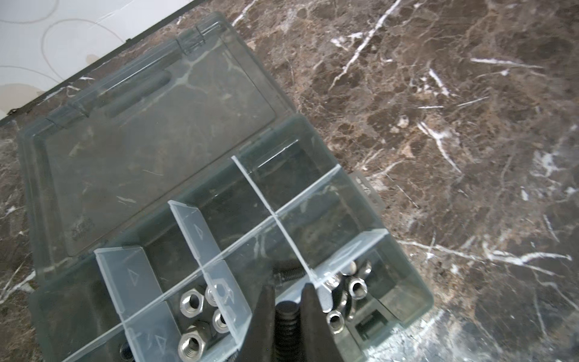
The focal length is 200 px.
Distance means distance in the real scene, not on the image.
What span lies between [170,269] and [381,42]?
370 mm

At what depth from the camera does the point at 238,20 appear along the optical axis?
0.961 feet

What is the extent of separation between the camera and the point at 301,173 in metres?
0.24

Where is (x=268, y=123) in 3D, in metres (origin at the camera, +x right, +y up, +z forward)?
(-0.025, 0.066, 0.256)

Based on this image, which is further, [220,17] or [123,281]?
[220,17]

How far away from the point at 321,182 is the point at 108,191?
25.8 centimetres

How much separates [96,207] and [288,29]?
1.075ft

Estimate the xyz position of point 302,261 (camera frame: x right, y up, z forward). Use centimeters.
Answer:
(1.2, -6.2, 16.6)

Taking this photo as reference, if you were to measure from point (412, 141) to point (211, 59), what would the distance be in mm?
280

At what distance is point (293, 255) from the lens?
221 mm

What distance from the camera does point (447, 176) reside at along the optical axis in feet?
0.76

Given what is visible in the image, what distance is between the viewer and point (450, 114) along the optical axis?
0.810ft

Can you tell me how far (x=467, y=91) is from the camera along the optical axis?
0.827 feet

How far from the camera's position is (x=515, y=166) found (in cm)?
23.0

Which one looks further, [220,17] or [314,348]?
[220,17]

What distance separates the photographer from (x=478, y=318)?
202 millimetres

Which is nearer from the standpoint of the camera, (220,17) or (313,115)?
(313,115)
